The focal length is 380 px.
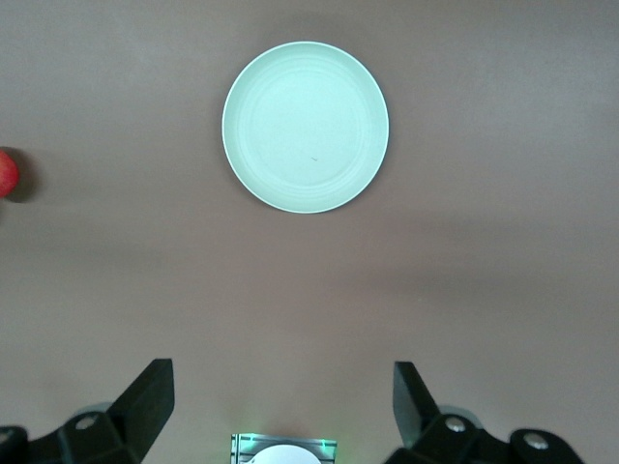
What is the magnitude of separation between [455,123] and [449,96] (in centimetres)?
3.8

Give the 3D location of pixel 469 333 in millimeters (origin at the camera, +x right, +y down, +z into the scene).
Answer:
(261, 166, 616)

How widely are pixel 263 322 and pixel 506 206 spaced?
0.42 m

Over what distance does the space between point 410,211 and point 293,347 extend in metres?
0.29

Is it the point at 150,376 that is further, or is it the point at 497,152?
the point at 497,152

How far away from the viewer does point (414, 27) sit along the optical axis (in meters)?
0.49

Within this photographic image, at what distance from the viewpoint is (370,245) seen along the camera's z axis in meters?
0.58

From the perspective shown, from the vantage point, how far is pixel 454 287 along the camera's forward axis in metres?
0.59

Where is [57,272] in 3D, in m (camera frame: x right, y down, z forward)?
(-0.405, 0.062, 0.590)

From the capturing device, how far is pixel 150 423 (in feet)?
0.42

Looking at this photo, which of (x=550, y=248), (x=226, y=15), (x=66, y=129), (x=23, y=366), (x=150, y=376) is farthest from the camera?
(x=23, y=366)

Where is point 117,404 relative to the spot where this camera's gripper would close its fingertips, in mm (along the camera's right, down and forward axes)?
(-50, -6, -48)

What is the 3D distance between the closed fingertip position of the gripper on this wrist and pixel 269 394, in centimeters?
53.8

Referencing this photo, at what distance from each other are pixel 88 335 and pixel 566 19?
853mm

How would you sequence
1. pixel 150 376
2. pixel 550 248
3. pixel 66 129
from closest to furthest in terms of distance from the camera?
1. pixel 150 376
2. pixel 66 129
3. pixel 550 248

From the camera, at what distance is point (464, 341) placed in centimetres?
62.0

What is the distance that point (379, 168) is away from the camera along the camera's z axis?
54.4 cm

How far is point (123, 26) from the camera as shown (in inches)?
19.40

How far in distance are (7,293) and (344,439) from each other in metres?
0.62

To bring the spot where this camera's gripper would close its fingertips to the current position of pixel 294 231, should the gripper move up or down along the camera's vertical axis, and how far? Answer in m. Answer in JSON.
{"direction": "up", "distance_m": 0.063}

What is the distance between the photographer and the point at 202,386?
0.65 metres

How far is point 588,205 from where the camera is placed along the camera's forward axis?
1.827ft

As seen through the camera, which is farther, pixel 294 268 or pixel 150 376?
pixel 294 268

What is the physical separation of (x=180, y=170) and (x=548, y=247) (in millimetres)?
572

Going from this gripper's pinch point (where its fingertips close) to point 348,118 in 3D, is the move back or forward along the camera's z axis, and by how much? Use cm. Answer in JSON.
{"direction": "forward", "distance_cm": 35.5}

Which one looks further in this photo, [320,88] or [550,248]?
[550,248]

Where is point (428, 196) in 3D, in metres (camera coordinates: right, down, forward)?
(0.174, -0.055, 0.555)
